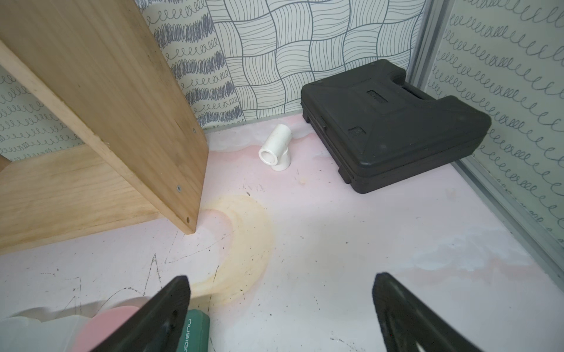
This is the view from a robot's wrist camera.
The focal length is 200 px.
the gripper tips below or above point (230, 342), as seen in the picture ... above
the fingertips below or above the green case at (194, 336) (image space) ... above
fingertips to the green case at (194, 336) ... 163 mm
